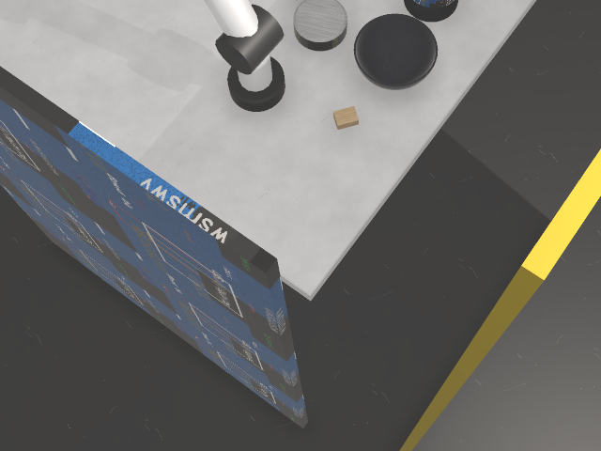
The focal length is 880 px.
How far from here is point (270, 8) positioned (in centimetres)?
143.3

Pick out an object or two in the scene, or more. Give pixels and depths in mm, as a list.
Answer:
- bowl [395, 51]: 1393 mm
- block [346, 117]: 1345 mm
- can [320, 24]: 1378 mm

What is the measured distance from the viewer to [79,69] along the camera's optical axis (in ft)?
4.61

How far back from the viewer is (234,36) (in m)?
1.22

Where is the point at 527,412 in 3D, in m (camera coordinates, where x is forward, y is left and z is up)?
(2.090, -0.537, -0.444)

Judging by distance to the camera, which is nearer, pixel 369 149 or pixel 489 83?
pixel 369 149

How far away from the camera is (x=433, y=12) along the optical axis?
4.556 feet

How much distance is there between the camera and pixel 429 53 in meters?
1.36

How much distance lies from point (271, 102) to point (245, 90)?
1.74 inches

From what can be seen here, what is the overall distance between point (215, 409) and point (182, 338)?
0.19m

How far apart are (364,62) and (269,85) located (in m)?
0.15

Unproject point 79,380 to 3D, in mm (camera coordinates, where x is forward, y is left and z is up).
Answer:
(2154, 540, -377)

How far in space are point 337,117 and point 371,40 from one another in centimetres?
14.1

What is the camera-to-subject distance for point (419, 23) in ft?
4.45

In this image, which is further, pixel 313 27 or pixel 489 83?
pixel 489 83

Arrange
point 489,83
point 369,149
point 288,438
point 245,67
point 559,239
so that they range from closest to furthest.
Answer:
point 559,239
point 245,67
point 369,149
point 288,438
point 489,83

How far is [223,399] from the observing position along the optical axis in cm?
212.5

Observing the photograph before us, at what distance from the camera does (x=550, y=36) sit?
96.12 inches
